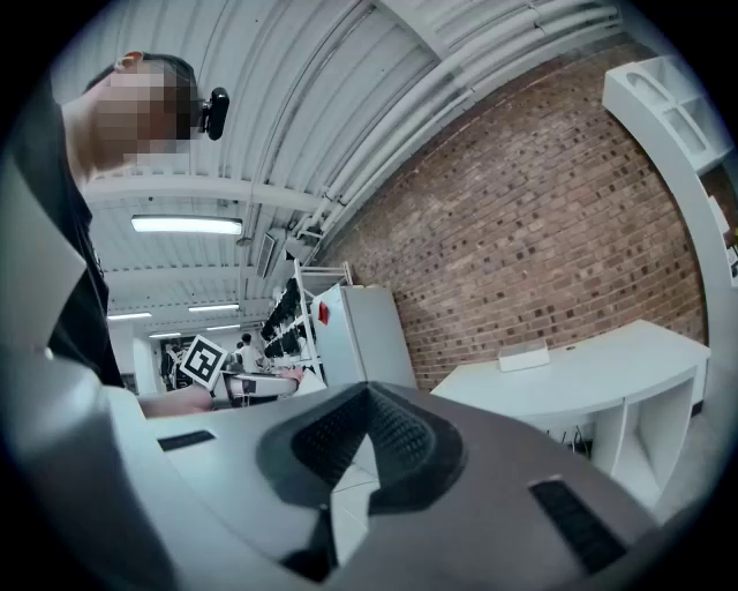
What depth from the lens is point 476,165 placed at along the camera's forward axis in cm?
96.4

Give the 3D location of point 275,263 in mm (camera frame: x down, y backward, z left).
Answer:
(-517, -2697, 1605)

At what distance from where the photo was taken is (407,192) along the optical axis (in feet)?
4.68

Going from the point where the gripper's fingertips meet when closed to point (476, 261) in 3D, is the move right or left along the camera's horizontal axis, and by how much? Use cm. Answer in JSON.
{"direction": "right", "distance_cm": 71.5}

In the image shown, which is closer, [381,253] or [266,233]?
[381,253]

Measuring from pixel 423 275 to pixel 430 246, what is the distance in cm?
23.4

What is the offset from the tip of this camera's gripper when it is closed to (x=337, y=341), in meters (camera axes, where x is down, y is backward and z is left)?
(0.279, -1.099, 0.229)

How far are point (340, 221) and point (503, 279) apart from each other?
78.80 inches

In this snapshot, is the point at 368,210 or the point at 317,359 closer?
the point at 317,359

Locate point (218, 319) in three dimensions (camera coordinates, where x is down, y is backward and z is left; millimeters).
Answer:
(663, -3782, 4073)

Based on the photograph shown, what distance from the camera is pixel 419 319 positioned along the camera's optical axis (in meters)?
1.40

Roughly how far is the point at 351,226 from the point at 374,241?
1.632 feet

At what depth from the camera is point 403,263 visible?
150.6 cm

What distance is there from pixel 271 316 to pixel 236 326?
2.91 metres

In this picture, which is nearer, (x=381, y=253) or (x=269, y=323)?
(x=381, y=253)

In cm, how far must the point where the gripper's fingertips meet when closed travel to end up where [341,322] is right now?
107.1

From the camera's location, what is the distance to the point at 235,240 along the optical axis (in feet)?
7.31

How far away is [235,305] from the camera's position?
3.50m

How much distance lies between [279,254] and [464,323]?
102.51 inches

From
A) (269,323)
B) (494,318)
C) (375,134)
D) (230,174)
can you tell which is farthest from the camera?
(269,323)

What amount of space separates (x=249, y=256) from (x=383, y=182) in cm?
256.3

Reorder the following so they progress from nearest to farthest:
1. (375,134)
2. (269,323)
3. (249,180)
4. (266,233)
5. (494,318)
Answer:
(494,318), (375,134), (249,180), (266,233), (269,323)

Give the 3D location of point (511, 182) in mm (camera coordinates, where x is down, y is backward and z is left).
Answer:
(-713, -818, -901)

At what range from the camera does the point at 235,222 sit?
1.48 meters

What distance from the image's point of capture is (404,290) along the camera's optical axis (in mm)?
1503

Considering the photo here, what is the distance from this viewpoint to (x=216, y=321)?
3.72 m

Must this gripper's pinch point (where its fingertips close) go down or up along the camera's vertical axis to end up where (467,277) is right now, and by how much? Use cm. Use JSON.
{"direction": "up", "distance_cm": 16.8}
